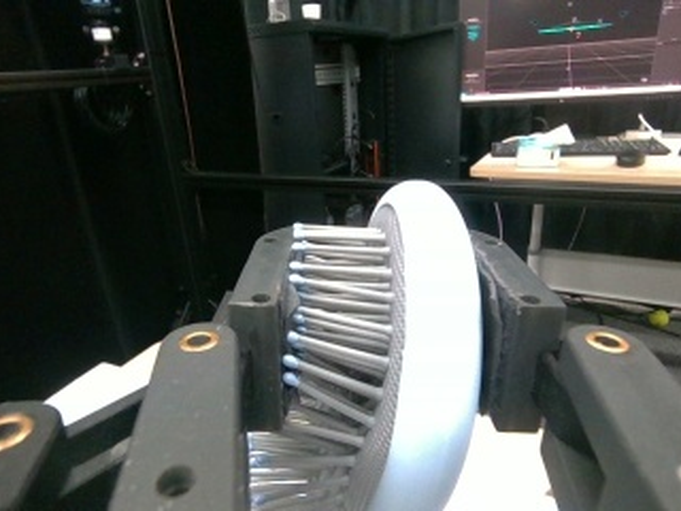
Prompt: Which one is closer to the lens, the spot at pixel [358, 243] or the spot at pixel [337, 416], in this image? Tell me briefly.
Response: Going with the spot at pixel [337, 416].

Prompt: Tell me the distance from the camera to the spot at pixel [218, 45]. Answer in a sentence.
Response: The spot at pixel [218, 45] sits about 4.2 feet away.

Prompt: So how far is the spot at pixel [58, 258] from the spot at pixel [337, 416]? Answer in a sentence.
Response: My estimate is 4.5 feet.

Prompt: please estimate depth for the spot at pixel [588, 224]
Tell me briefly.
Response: Somewhere near 5.4 feet.

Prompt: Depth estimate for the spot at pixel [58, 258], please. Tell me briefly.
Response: 4.1 feet or so.

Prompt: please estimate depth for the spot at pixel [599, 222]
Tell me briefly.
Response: Around 5.3 feet.

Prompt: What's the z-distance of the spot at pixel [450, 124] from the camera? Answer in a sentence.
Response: The depth is 4.9 feet.

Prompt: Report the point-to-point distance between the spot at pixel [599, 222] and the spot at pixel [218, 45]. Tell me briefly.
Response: Approximately 4.5 feet.

